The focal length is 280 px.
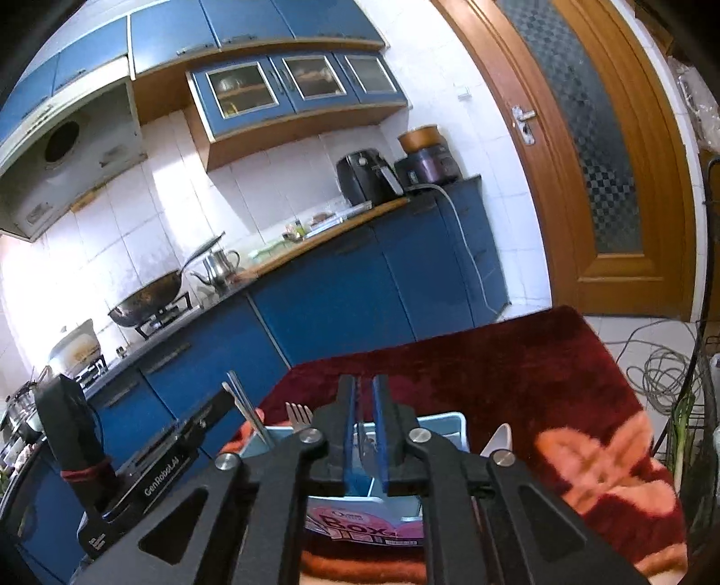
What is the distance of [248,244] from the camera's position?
1148 mm

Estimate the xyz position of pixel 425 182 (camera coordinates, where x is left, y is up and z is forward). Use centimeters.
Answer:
(-31.6, 63.4, 121.2)

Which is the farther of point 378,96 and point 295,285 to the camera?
point 378,96

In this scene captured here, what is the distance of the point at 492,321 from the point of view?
140.6cm

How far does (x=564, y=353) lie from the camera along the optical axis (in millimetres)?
280

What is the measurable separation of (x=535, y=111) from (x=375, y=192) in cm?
81.6

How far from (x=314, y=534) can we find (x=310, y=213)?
1314 millimetres

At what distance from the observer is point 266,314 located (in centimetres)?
73.9

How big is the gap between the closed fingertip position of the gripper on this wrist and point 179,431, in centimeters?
12.9

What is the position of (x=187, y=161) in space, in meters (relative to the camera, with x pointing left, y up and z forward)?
(0.792, 0.690, 0.936)

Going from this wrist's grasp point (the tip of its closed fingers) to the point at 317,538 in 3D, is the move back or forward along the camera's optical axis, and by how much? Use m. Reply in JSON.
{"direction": "forward", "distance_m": 0.074}

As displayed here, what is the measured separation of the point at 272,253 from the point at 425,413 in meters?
0.968

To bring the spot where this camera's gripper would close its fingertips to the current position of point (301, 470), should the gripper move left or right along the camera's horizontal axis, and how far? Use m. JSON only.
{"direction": "left", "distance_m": 0.018}

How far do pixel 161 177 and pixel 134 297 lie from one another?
0.659m

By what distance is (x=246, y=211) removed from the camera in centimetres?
112.5

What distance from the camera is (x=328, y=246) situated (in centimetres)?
82.5

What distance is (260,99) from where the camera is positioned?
2.643ft

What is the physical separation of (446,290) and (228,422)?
975mm

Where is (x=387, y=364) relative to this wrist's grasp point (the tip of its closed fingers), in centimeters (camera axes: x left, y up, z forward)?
(-4.2, -4.8, 31.1)

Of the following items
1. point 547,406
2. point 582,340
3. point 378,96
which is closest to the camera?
point 547,406

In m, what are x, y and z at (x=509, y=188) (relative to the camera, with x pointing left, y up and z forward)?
(-0.742, 0.619, 1.133)

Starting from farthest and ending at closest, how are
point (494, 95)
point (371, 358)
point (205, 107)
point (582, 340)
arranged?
point (494, 95) → point (205, 107) → point (371, 358) → point (582, 340)

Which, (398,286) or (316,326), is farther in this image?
(398,286)

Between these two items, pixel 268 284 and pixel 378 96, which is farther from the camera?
pixel 378 96

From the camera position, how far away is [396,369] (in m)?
0.421

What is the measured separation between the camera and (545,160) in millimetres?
841

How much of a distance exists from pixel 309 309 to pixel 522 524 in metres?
0.794
